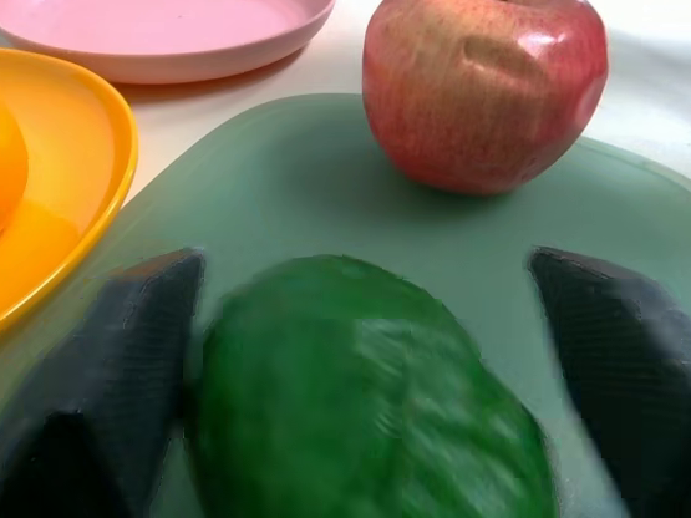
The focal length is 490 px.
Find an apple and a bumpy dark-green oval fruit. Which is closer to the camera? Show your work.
Apple: at (487, 54), depth: about 13.5 cm
Bumpy dark-green oval fruit: at (349, 400), depth: about 6.4 cm
Compare the depths: 6.4 < 13.5
Closer: bumpy dark-green oval fruit
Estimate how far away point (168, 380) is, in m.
0.078
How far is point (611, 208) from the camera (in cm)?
18.0
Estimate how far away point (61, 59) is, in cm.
22.1
